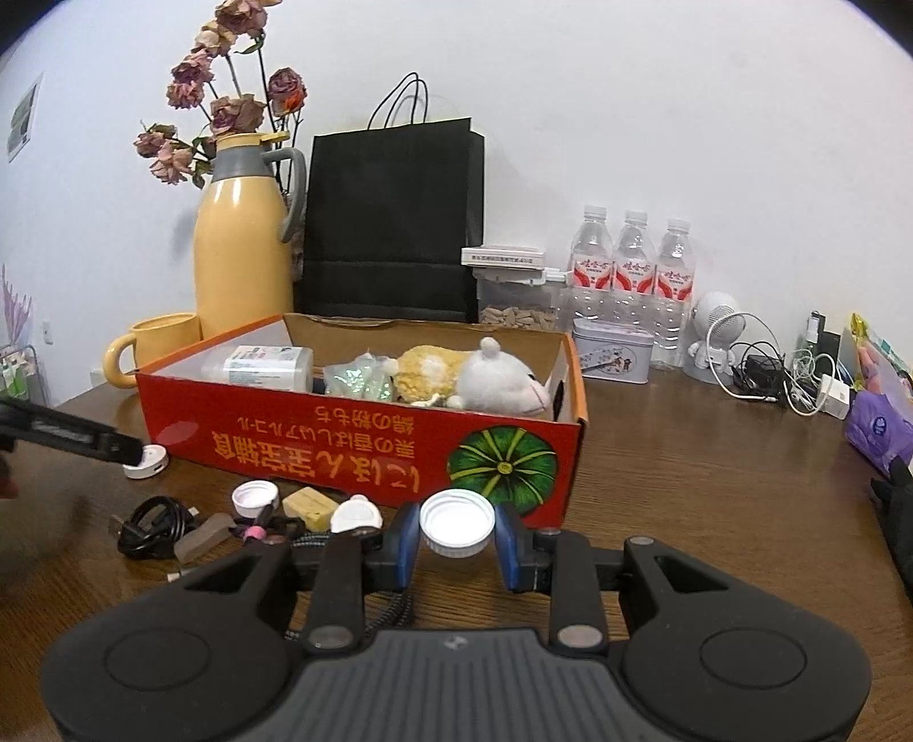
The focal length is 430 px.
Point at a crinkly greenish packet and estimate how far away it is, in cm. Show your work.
Position in the image: (362, 382)
Opposite edges: (323, 376), (391, 377)
Span in the image = sqrt((391 - 323)^2 + (377 - 376)^2) = 68 px
Actual span: about 5.5 cm
Distance from the camera = focal length * actual span / span in the image = 430 * 5.5 / 68 = 34.8 cm
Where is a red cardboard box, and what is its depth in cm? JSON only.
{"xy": [365, 450], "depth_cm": 23.7}
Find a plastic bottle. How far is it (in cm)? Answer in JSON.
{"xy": [260, 362], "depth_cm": 28.6}
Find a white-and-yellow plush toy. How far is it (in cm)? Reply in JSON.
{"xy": [473, 385], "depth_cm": 26.9}
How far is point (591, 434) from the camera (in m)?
0.363
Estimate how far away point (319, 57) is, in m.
0.539
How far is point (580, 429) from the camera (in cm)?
20.7
